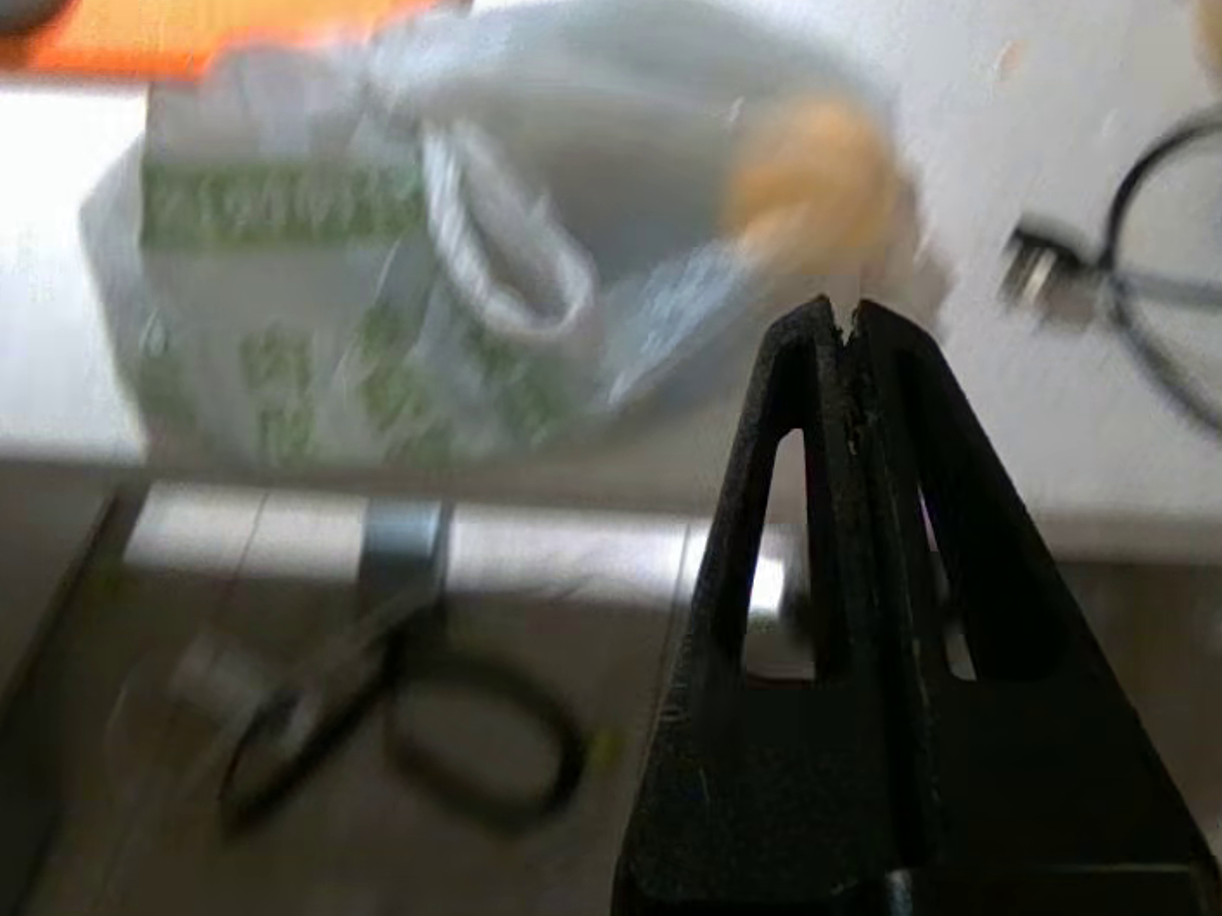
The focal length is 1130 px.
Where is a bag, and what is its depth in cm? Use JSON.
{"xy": [474, 218], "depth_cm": 41.7}
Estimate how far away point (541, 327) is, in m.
0.395
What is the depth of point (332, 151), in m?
0.413
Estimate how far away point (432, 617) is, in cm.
134.6
